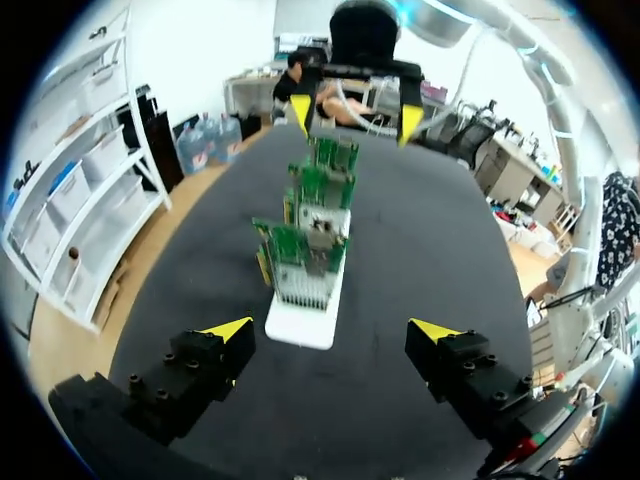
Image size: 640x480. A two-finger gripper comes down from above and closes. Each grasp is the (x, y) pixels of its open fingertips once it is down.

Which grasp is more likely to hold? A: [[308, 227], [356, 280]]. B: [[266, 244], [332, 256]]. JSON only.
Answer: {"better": "A", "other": "too_narrow"}

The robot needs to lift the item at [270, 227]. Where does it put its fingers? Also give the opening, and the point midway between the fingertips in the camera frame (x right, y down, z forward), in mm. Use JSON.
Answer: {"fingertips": [[244, 246], [355, 260]], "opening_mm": 83, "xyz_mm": [-23, 6, 150]}

